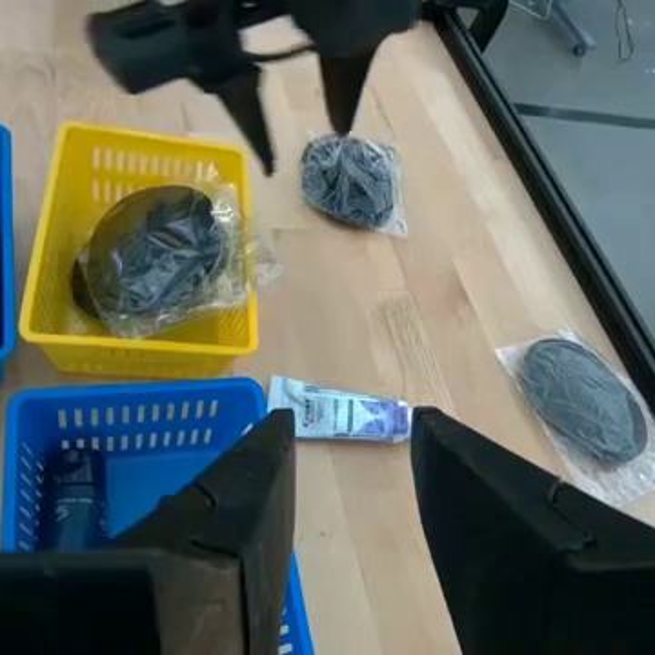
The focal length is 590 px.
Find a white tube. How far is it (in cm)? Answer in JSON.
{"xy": [337, 419], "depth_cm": 33.6}
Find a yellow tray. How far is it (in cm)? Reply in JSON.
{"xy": [48, 319], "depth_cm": 30.2}
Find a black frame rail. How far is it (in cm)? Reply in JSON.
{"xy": [564, 235], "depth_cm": 49.8}
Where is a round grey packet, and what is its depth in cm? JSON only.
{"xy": [157, 255], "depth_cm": 30.3}
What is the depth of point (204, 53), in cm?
24.9
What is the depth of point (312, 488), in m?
0.325
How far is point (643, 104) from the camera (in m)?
2.670
